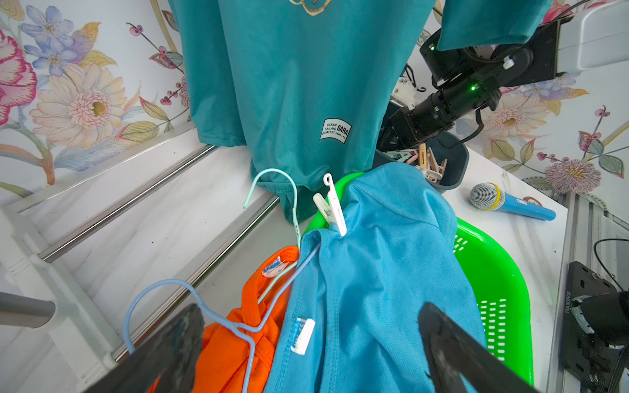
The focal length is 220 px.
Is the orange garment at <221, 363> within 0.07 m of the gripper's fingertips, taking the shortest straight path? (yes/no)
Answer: No.
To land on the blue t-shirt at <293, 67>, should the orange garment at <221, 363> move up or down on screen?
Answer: up
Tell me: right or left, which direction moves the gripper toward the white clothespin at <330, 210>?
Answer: right
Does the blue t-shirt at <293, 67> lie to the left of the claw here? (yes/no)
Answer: Yes.
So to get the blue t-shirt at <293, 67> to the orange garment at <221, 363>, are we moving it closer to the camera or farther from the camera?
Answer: closer
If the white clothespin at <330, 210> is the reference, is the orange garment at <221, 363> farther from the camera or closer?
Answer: closer
